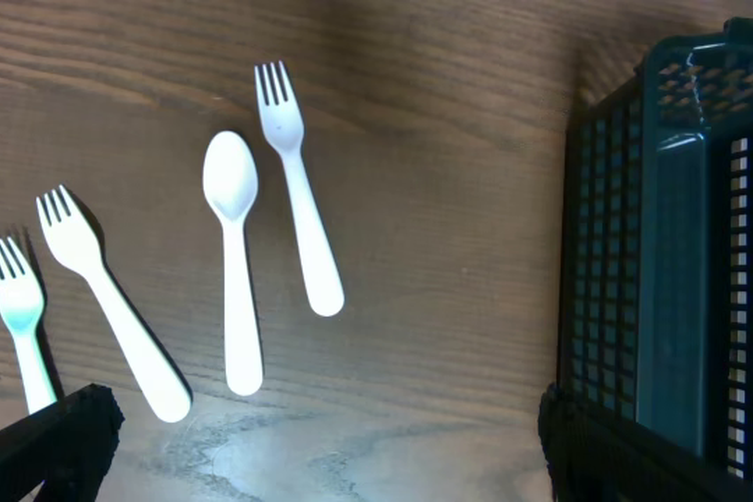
the white fork at 279,109 offset from fingertips (centimetres) = 2.8 left, 2.7 up, 22.6 forward
fingertips to the spoon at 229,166 along approach axis (centimetres) = 20.1
range to the slim fork at 16,283 from gripper tips (centimetres) = 25.2
the spoon lateral offset from the jaws (centimetres) = 5.8 left
